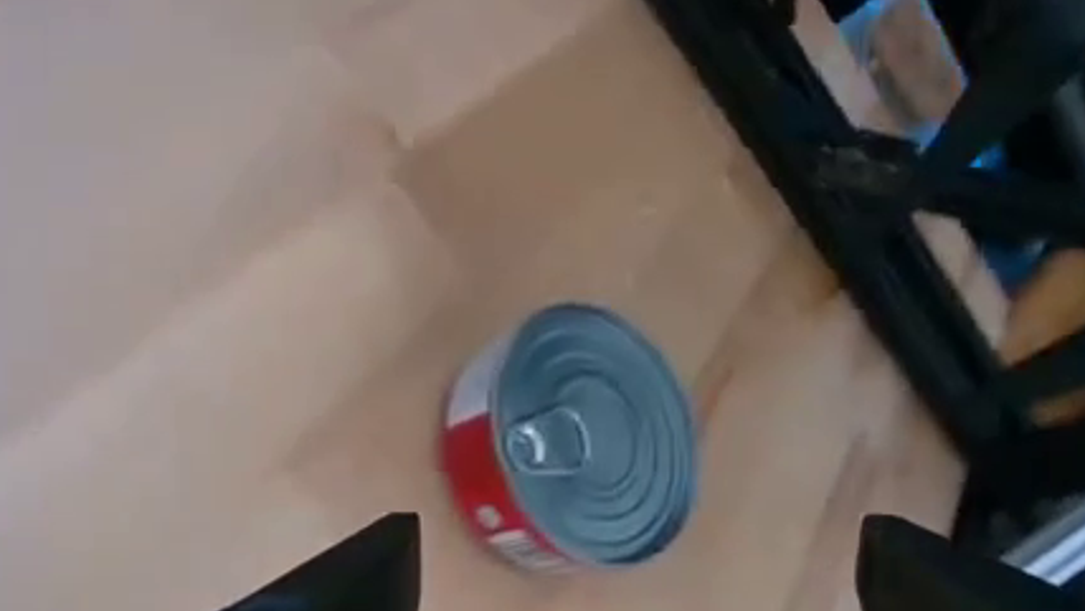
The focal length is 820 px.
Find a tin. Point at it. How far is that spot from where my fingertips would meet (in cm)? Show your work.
Where the fingertips would meet: at (618, 551), depth ~ 11.0 cm
Tin: at (574, 439), depth ~ 25.8 cm
Ahead = object depth - fingertip depth = 25.8 - 11.0 = 14.8 cm
Right of the fingertips ~ 0.0 cm
Down from the fingertips ~ -0.9 cm
Distance = sqrt(ahead**2 + right**2 + down**2) = sqrt(14.8**2 + 0.0**2 + (-0.9)**2) = 14.8 cm
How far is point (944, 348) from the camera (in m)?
0.475
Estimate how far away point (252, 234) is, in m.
0.243
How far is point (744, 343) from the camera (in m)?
0.381
